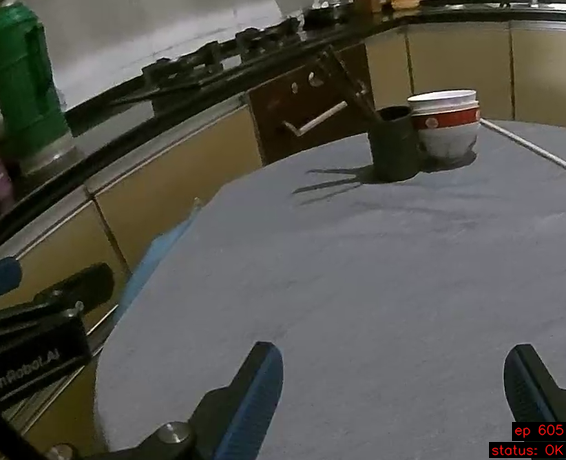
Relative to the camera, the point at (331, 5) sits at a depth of 172.8 centimeters.
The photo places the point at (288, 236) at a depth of 57.8 centimeters.
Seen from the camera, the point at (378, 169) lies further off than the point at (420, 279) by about 21.9 centimeters.
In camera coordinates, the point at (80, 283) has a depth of 16.5 centimeters.
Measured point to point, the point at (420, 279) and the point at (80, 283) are 35.4 centimeters apart.
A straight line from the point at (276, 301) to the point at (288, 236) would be 13.1 centimeters long.
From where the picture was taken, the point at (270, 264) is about 53.2 centimeters away.
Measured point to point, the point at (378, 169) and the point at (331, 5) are 142.0 centimeters apart.
